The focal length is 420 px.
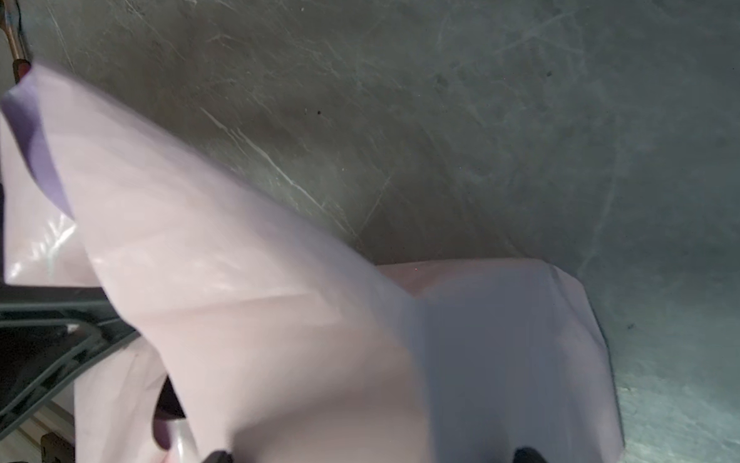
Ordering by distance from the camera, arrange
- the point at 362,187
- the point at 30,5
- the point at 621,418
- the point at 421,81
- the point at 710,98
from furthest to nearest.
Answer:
1. the point at 30,5
2. the point at 362,187
3. the point at 421,81
4. the point at 621,418
5. the point at 710,98

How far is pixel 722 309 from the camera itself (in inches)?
5.71

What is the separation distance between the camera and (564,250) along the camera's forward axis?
0.562 feet

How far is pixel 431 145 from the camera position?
7.87 inches

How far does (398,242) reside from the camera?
8.42 inches

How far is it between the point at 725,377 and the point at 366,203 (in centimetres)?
15.9

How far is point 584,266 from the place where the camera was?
168mm

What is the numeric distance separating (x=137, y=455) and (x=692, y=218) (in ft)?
0.618

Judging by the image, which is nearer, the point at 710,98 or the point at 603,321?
the point at 710,98

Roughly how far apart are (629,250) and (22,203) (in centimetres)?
18.9

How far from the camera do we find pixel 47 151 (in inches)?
3.53

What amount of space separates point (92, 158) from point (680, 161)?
177 millimetres

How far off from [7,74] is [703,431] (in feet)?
2.191

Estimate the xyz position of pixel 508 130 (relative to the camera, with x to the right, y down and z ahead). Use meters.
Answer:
(0.059, -0.040, 0.180)

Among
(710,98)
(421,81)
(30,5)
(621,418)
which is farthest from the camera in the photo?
(30,5)

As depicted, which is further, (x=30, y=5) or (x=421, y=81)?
(x=30, y=5)

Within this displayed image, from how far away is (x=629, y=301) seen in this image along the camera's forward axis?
160 millimetres

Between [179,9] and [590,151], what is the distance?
0.282 meters

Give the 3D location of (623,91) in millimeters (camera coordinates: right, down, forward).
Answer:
(94, -49, 156)

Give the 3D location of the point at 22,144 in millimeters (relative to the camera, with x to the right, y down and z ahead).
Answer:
(-76, -18, 92)

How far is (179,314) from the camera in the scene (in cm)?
9.0

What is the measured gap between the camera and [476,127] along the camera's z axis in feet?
0.614

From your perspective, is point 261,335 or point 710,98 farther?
point 710,98
